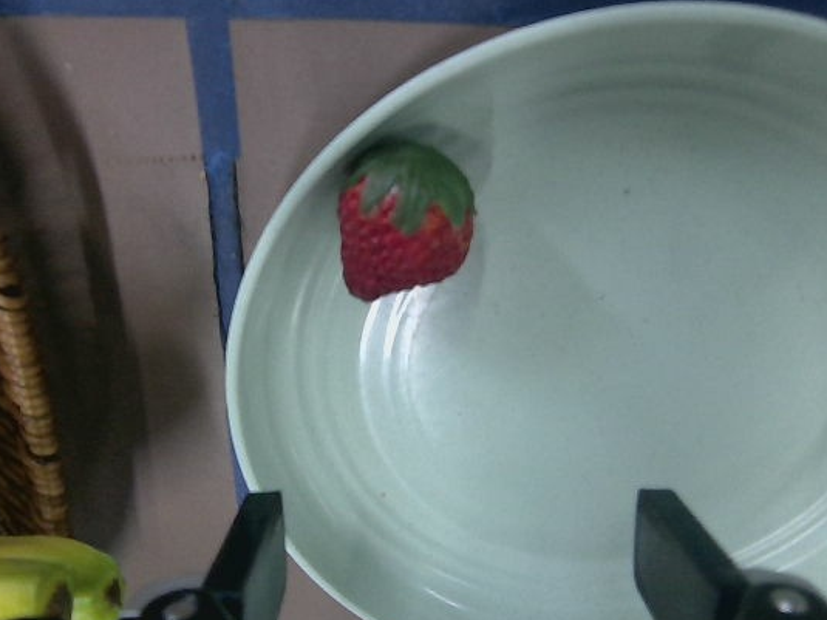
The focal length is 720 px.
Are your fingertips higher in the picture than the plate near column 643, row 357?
No.
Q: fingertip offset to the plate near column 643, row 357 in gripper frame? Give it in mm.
49 millimeters to the right; 27 millimeters up; 38 millimeters forward.
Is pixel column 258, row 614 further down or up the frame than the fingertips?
Down.
